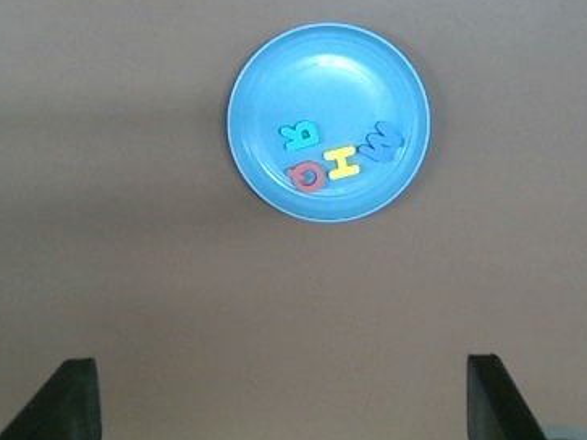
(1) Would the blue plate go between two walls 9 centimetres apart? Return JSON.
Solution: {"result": false}
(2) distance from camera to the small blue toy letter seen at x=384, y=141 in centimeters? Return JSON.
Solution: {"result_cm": 62.7}
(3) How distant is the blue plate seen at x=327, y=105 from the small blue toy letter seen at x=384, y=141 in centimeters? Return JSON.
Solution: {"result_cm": 6.7}
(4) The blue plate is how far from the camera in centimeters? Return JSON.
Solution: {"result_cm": 62.5}
